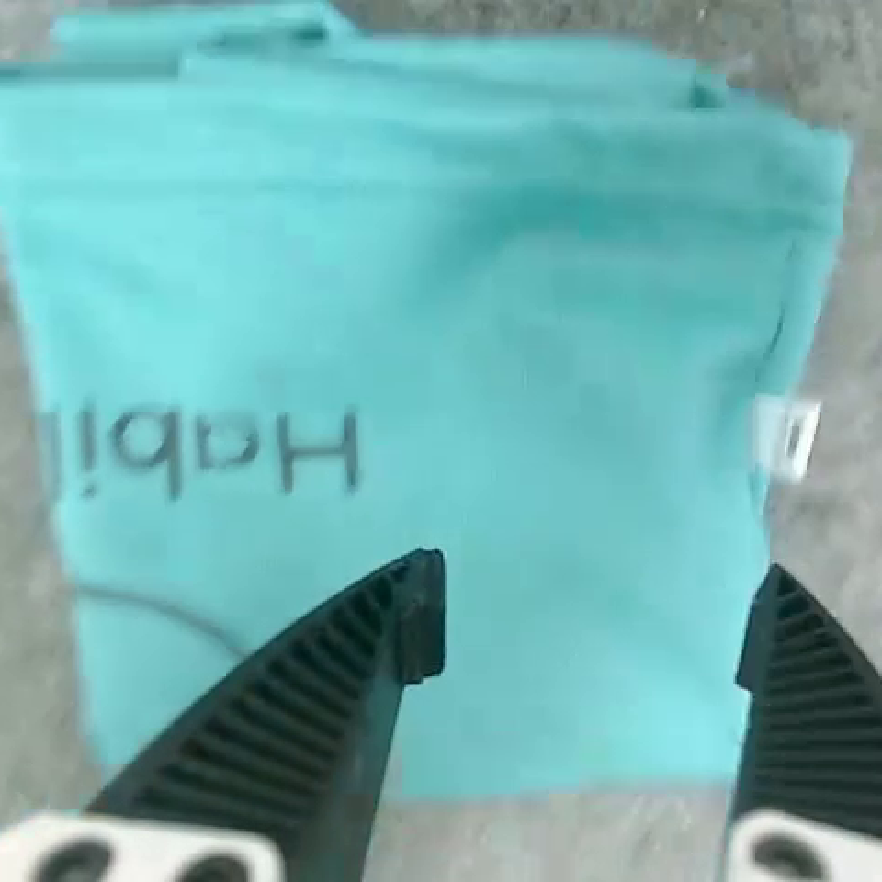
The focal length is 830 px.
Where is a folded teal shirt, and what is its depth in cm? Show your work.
Location: (399, 331)
Edges: (32, 372), (779, 434)
Size in the image = √((779 − 32)² + (434 − 372)²) = 750 px
Real size ≈ 15.0 cm
Depth = focal length × real size / size in the image = 830 × 15.0 / 750 = 16.6 cm
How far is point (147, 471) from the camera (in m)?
0.17
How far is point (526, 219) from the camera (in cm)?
15.7
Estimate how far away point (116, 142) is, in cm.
14.2
